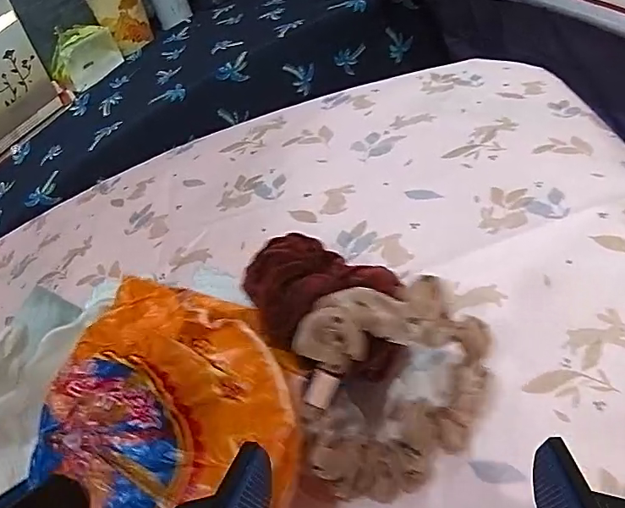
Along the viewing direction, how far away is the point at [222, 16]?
Maybe 80.5 centimeters.
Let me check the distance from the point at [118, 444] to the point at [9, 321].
Approximately 24.2 centimeters.
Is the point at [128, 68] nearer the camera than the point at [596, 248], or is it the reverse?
The closer one is the point at [596, 248].
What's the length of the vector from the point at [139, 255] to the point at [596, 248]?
26.3 centimeters
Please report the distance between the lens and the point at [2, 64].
Around 73.1 centimeters.
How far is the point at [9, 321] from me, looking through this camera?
The camera is 33.3 centimeters from the point at [9, 321].
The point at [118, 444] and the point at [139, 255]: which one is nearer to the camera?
the point at [118, 444]
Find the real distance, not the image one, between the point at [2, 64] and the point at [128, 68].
23.9 centimeters or so.
